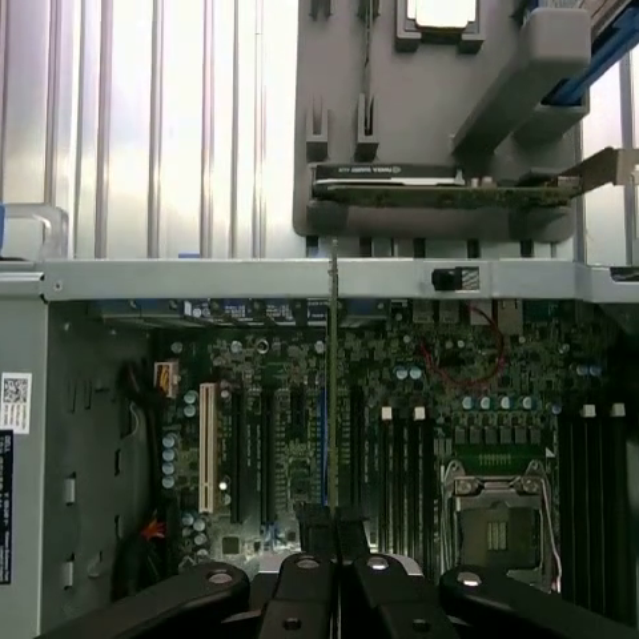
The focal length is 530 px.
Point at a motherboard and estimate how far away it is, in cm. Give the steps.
Position in the image: (434, 442)
Endpoints: (160, 423), (557, 445)
Apparent span = √((557 - 160)² + (445 - 423)²) = 398 px
Physical span ≈ 27.5 cm
Distance from the camera = focal length · physical span / apparent span = 530 · 27.5 / 398 = 36.6 cm
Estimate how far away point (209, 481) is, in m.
0.347
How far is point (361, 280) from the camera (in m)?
0.217
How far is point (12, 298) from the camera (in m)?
0.221
